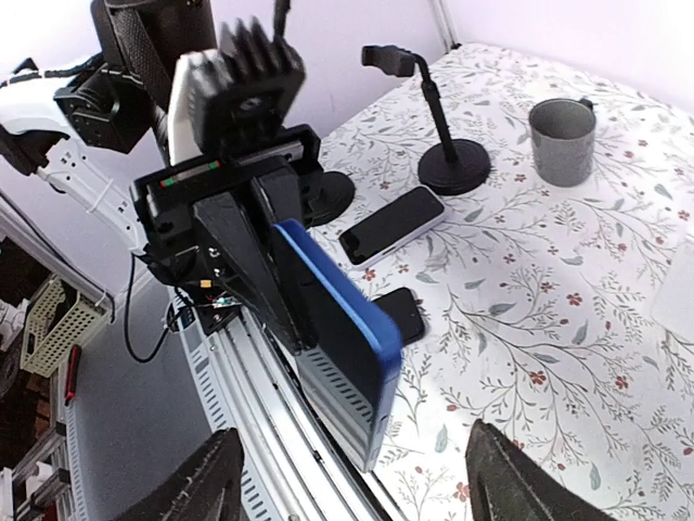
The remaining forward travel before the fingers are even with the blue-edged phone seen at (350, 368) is 3 centimeters.
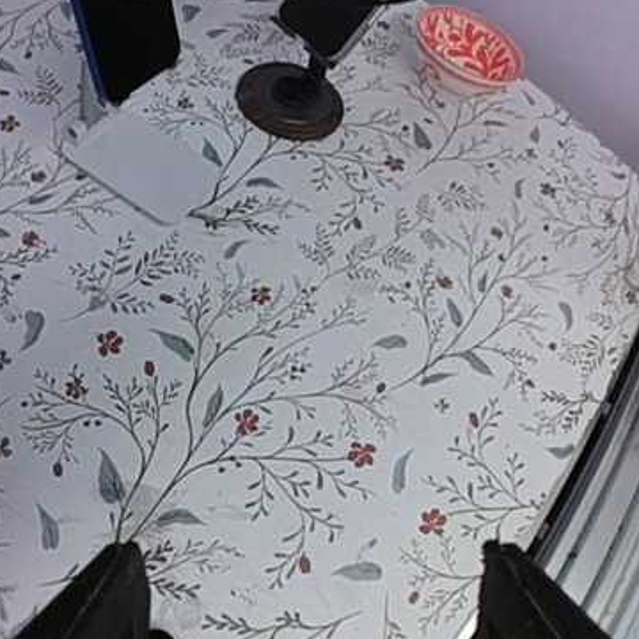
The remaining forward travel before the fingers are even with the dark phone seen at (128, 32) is 29 centimeters.
